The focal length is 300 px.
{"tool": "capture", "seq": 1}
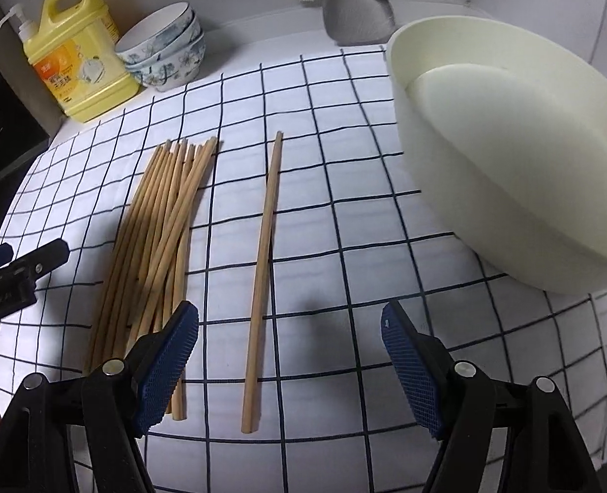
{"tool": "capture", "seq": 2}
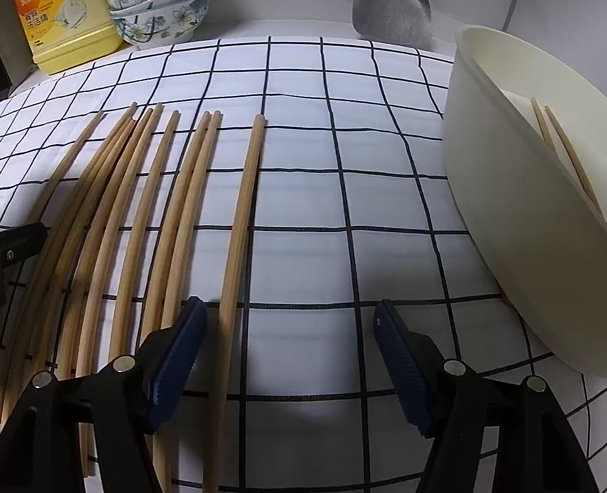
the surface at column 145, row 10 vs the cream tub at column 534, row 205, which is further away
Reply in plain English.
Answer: In terms of distance to the camera, between the surface at column 145, row 10 and the cream tub at column 534, row 205 the larger belongs to the surface at column 145, row 10.
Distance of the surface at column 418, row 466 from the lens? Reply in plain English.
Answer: The estimated depth of the surface at column 418, row 466 from the camera is 9.2 cm.
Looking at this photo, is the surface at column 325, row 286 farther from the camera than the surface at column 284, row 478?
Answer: yes
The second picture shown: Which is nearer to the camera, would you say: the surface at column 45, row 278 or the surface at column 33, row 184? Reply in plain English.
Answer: Of the surface at column 33, row 184 and the surface at column 45, row 278, the one nearer the lens is the surface at column 45, row 278.
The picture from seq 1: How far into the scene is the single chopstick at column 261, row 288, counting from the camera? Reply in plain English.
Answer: Looking through the camera, the single chopstick at column 261, row 288 is about 19.2 cm away.
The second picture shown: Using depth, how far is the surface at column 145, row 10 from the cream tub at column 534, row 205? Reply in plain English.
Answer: The distance separating the surface at column 145, row 10 and the cream tub at column 534, row 205 is roughly 33.5 cm.
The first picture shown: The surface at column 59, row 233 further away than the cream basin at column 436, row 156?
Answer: yes
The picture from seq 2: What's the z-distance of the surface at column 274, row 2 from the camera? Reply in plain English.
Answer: The distance between the lens and the surface at column 274, row 2 is 29.1 cm.
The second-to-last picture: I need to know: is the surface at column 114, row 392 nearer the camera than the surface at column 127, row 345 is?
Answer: yes
